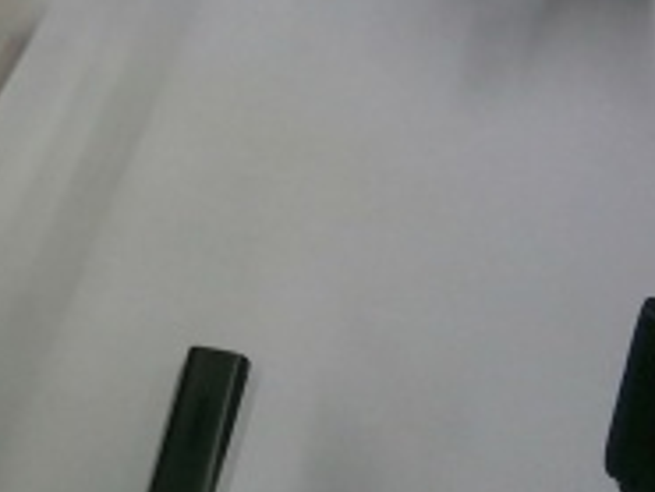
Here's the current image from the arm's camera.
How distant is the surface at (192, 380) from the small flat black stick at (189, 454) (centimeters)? 2.2cm.
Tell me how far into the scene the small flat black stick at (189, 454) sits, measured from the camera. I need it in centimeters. 20.2cm.
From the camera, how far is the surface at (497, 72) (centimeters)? 30.8cm.
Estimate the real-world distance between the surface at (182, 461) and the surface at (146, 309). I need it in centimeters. 5.5cm.
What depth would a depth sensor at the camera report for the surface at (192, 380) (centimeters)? 21.5cm.
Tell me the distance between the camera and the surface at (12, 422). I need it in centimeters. 21.0cm.
